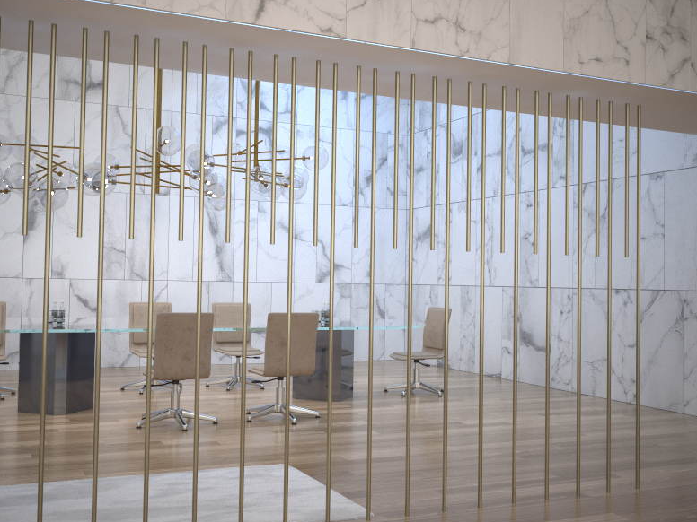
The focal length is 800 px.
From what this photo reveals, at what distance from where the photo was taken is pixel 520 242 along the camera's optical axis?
10.6 metres

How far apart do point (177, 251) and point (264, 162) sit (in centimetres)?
195

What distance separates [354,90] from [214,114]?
23.8 ft

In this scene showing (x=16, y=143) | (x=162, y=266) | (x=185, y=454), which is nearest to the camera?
(x=185, y=454)

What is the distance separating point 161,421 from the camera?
709cm

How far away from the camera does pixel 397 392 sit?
30.6ft

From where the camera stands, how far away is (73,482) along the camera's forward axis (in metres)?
4.84

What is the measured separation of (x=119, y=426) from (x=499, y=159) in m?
6.57

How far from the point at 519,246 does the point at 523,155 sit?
1.20 metres

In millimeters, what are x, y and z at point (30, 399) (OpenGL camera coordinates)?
(-2962, -1295, -7326)

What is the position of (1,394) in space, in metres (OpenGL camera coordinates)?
(-3.58, -1.38, -8.09)

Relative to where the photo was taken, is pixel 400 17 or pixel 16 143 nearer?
pixel 400 17

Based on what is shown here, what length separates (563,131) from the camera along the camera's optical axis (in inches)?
391

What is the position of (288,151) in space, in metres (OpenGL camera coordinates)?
(-0.94, 1.73, -12.45)

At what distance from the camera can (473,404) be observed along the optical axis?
27.9 ft

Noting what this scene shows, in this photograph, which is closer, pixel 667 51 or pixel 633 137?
pixel 667 51

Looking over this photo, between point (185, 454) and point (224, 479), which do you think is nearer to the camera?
point (224, 479)

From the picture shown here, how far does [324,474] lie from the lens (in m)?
5.27

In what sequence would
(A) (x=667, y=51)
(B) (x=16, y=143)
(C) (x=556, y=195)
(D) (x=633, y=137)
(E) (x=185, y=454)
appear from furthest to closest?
(C) (x=556, y=195), (D) (x=633, y=137), (B) (x=16, y=143), (E) (x=185, y=454), (A) (x=667, y=51)

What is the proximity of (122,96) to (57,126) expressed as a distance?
1.03 metres

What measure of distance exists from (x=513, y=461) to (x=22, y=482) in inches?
118

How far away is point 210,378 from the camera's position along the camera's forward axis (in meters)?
10.3

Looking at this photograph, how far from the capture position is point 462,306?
38.8 ft
